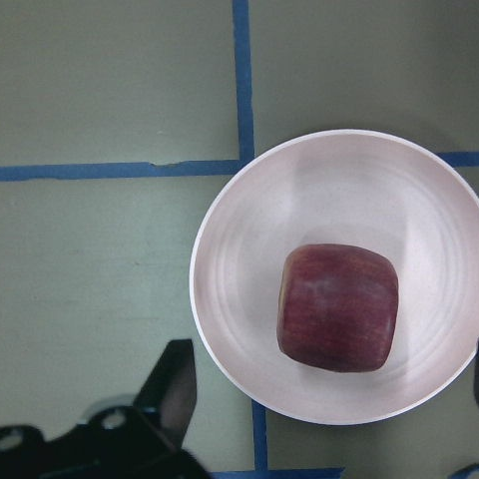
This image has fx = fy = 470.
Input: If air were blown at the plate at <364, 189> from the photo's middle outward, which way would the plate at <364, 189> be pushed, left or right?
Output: right
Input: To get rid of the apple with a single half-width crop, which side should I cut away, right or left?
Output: right
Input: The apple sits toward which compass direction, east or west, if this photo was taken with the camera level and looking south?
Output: west
